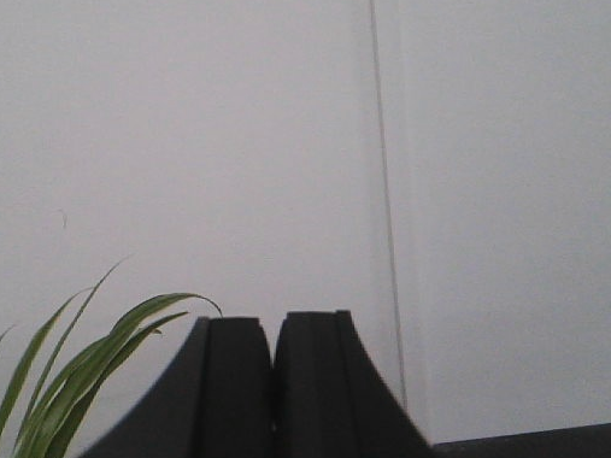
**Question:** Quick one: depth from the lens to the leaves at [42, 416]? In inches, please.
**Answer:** Approx. 16.2 inches

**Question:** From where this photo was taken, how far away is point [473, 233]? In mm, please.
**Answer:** Approx. 709 millimeters

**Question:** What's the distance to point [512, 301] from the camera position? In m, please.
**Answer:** Approx. 0.731 meters

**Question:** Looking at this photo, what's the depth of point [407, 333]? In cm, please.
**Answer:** Approx. 72.6 centimeters

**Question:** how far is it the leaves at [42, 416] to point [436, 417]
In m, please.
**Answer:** Approx. 0.496 meters

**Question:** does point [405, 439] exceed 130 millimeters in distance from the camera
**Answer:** No

